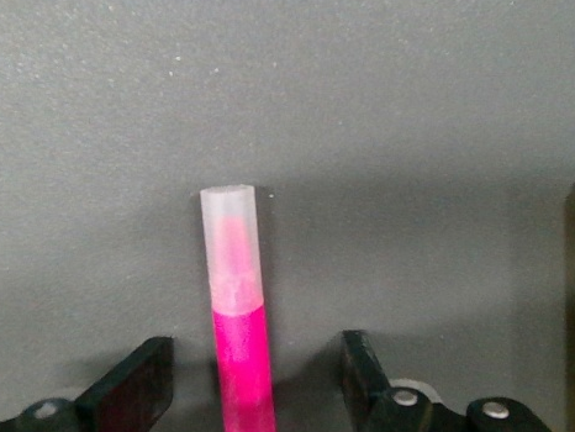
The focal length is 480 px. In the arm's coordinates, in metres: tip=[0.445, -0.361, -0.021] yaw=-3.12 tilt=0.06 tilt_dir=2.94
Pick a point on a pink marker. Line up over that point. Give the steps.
Pink marker: at (241, 348)
Where the gripper would land: (253, 372)
Gap right in the picture: about -0.004 m
Gap up in the picture: about 0.019 m
Picture right, in the arm's axes = (cos(yaw), sin(yaw)) = (cos(-3.12), sin(-3.12)) = (-1.000, -0.022)
Picture up, in the arm's axes = (-sin(yaw), cos(yaw)) = (0.022, -1.000)
Move = gap right * picture right + gap up * picture up = -0.004 * (-1.000, -0.022) + 0.019 * (0.022, -1.000) = (0.004, -0.019) m
New position = tip + move = (0.445, -0.361) + (0.004, -0.019) = (0.449, -0.380) m
Length of the move = sqrt(0.004^2 + (-0.019)^2) = 0.019 m
Lined up already (within 0.02 m)? 0.019 < 0.02, so yes
